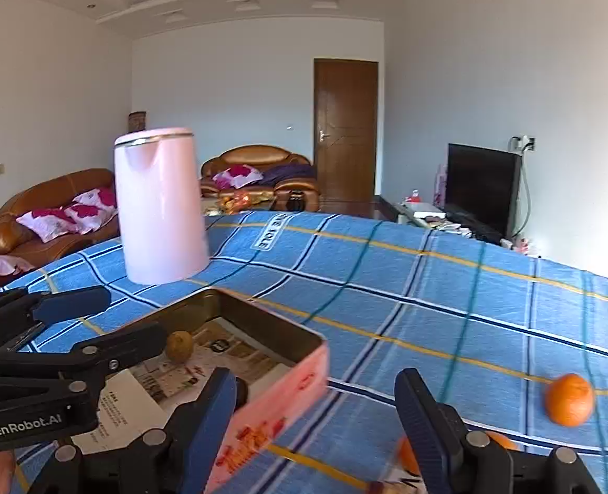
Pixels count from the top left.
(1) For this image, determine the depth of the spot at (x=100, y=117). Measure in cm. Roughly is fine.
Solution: Along the camera's viewing axis, the spot at (x=100, y=117) is 321 cm out.
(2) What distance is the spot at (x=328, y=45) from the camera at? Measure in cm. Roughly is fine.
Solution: The spot at (x=328, y=45) sits 380 cm from the camera.
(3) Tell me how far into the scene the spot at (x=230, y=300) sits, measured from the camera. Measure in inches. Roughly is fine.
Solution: In this image, the depth of the spot at (x=230, y=300) is roughly 12 in.
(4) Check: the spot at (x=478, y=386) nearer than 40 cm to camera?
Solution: yes
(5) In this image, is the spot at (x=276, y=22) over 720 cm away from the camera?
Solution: no
